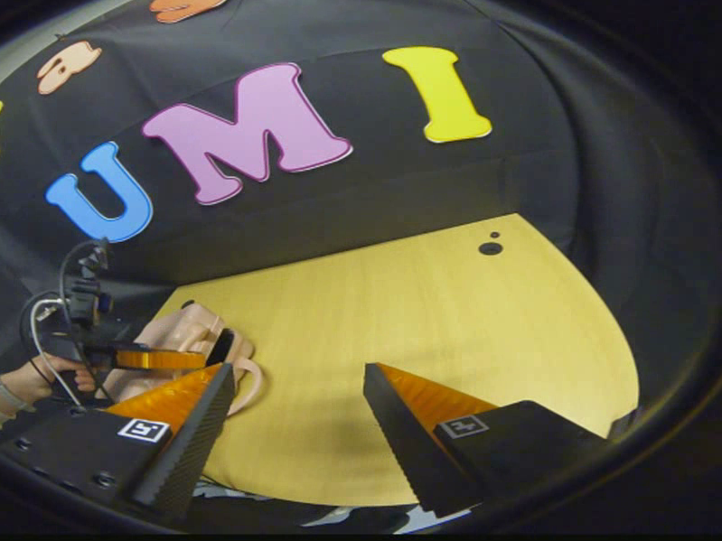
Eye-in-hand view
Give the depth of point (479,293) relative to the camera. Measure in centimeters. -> 47.3 cm
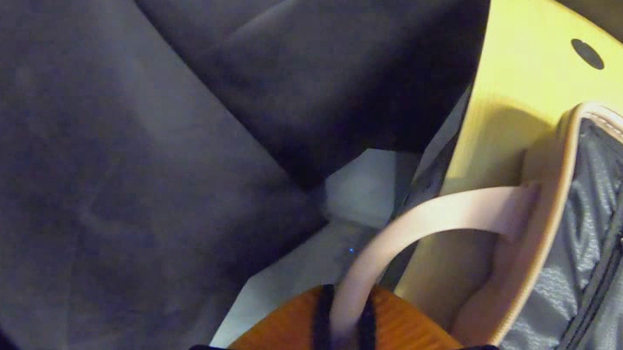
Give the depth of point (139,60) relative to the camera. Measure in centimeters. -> 21.4 cm
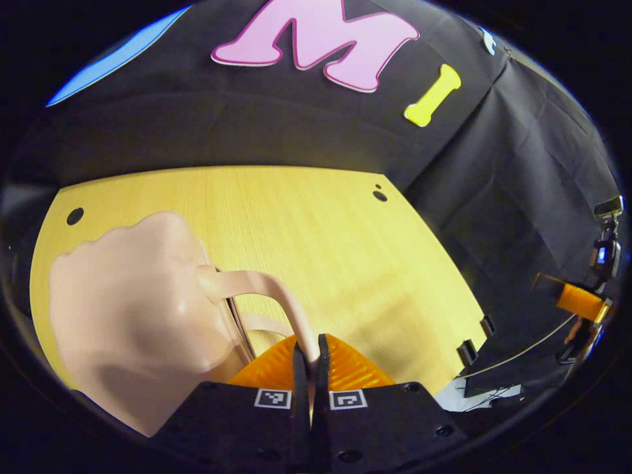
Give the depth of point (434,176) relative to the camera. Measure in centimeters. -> 82.1 cm
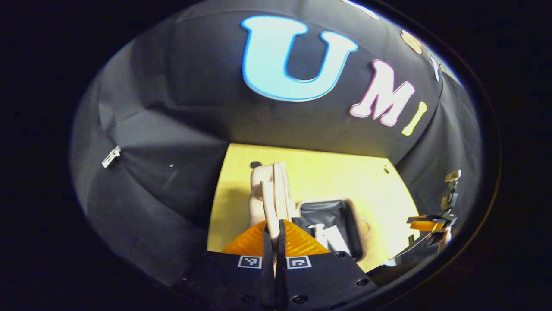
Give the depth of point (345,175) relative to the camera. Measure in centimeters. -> 66.5 cm
